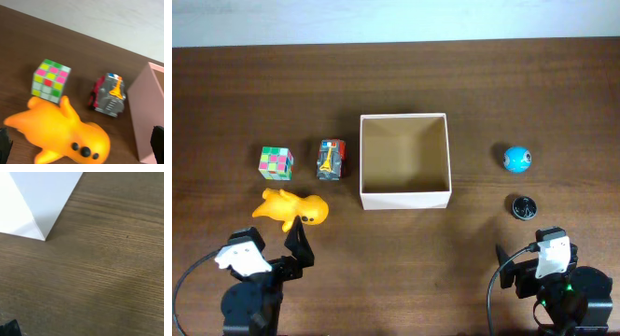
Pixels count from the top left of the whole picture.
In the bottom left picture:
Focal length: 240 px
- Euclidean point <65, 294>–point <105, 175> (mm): 171
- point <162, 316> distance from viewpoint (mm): 193
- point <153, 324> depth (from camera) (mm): 192
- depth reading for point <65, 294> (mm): 227
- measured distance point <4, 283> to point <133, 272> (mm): 125
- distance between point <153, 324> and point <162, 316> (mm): 10
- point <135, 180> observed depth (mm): 294
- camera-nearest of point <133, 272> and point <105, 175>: point <133, 272>
